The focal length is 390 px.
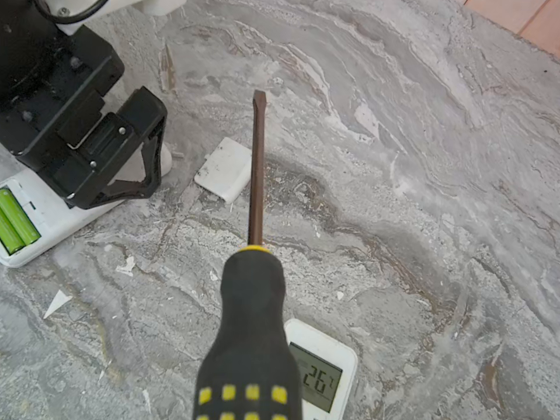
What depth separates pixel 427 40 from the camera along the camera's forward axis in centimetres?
44.3

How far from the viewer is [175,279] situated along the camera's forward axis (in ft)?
0.877

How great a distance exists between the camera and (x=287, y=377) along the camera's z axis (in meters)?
0.079

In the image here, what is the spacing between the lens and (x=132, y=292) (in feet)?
0.838

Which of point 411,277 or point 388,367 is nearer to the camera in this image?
point 388,367

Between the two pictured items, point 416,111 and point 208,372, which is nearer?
point 208,372

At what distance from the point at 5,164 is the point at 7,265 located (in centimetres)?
8.0

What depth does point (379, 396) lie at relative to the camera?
27.1 cm

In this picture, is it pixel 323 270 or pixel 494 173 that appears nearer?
pixel 323 270

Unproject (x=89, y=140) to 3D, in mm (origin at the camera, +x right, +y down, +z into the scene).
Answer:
(-99, -33, 196)

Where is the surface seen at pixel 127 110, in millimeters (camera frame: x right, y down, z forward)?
(-82, -49, 204)

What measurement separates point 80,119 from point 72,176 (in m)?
0.027

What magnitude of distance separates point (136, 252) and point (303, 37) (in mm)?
260

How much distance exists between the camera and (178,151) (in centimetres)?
31.1

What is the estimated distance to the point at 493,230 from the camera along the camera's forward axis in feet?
1.168

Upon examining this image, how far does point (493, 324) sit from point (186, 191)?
255 mm

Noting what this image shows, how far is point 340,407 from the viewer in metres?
0.245

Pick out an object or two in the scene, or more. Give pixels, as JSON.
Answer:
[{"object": "screwdriver", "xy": [250, 312]}]
